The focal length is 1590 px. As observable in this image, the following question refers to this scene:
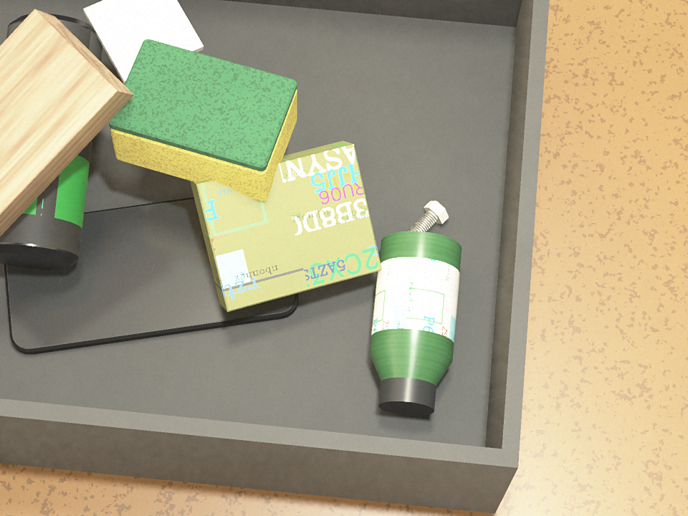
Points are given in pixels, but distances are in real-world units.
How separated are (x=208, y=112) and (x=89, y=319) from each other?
14.4 centimetres

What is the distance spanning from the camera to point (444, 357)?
0.845 metres

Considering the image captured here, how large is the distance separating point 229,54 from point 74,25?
0.363ft

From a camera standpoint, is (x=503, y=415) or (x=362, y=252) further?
(x=362, y=252)

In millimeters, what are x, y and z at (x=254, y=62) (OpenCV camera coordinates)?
(-53, -116, 941)

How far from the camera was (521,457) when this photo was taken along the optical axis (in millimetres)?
865

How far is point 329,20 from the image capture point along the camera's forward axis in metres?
0.950

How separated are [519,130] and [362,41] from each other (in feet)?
0.501

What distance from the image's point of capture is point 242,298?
84.7cm

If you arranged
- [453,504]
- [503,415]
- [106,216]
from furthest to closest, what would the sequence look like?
[106,216] > [453,504] > [503,415]

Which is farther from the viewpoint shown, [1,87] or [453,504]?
[453,504]

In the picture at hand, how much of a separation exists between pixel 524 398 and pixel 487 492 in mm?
87

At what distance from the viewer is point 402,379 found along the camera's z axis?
0.839 meters

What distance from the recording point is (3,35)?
0.947 metres

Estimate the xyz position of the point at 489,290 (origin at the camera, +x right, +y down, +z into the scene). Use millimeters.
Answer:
(82, 18, 894)

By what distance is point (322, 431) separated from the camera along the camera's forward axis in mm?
748

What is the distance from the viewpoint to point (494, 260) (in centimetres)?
90.0

